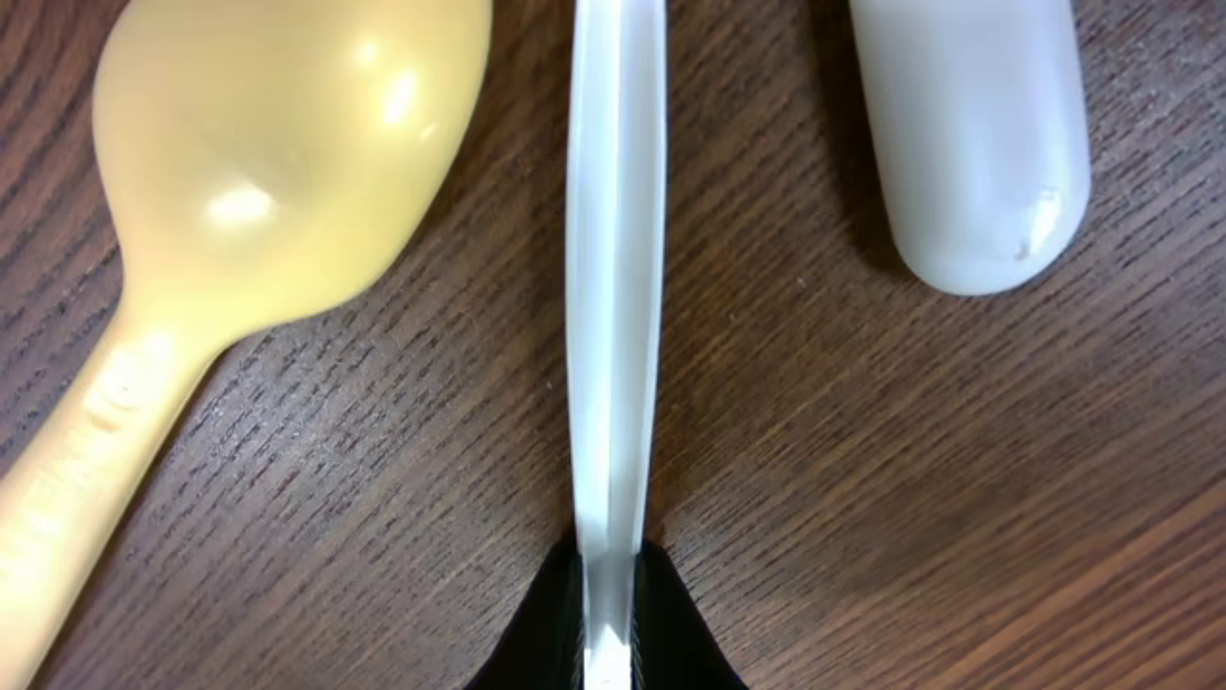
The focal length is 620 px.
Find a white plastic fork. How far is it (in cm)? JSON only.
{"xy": [619, 89], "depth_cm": 7.0}
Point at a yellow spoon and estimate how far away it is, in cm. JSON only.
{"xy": [282, 106], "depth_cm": 6.4}
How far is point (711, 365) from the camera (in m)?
0.085
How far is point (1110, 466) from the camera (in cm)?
9.2
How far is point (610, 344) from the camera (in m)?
0.080
